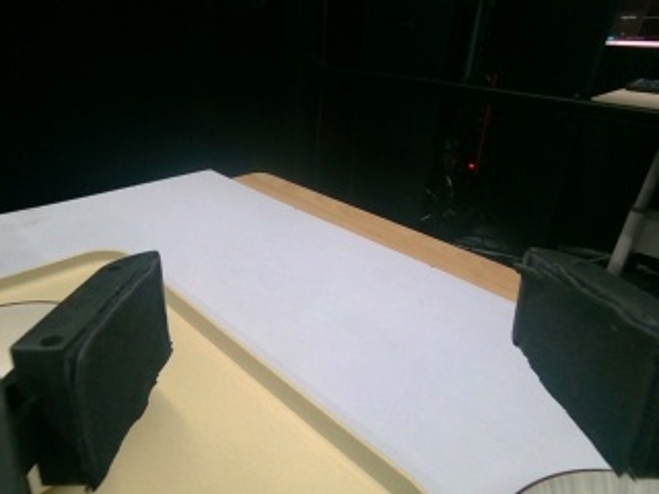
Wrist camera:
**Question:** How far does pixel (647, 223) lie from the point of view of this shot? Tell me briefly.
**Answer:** Approximately 1.48 m.

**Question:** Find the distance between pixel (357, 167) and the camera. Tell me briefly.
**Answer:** Approximately 1.80 m.

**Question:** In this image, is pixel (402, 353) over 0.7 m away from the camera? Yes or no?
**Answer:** No

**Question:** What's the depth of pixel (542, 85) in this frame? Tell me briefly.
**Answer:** It's 1.50 m away.

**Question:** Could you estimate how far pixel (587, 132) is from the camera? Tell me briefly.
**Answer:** Roughly 1.62 m.

